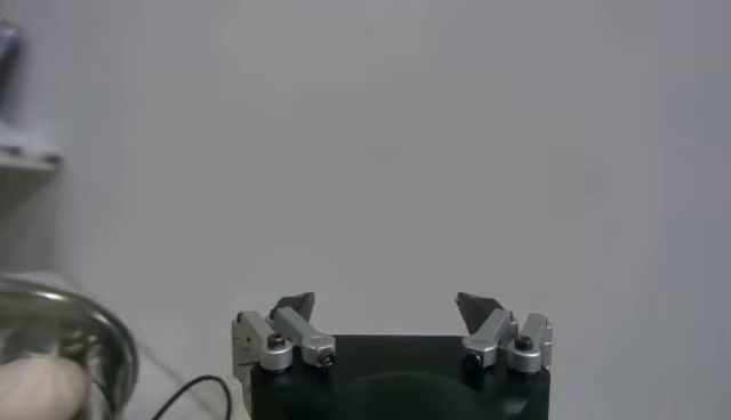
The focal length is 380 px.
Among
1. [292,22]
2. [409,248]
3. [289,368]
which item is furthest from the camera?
[292,22]

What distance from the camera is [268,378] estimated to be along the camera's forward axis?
13.9 centimetres

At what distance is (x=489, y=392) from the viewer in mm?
133

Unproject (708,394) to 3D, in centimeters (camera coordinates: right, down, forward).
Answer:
(26.6, 14.3, 29.2)

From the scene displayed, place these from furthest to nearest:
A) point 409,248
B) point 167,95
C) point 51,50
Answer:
point 51,50 → point 167,95 → point 409,248

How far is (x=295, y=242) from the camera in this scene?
50.1cm

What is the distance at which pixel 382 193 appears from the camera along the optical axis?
0.435m

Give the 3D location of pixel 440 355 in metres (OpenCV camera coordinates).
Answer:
(0.028, 0.058, 0.151)

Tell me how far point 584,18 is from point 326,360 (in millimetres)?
385

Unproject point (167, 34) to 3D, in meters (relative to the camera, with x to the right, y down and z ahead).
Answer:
(-0.356, -0.311, 0.651)

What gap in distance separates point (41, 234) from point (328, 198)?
30.58 inches

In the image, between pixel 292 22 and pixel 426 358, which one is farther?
pixel 292 22

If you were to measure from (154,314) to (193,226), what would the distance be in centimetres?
18.4

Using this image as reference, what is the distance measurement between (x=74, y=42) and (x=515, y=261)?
0.983 m

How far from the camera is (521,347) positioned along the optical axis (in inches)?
5.73

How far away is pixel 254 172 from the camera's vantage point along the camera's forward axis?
21.30 inches

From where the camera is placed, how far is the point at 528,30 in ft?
1.194

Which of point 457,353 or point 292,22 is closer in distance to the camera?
point 457,353

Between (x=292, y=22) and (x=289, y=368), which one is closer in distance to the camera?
(x=289, y=368)

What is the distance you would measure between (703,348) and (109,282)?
87.7 cm

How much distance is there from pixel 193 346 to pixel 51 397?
299mm

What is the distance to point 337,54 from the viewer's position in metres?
0.470

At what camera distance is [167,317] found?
631mm
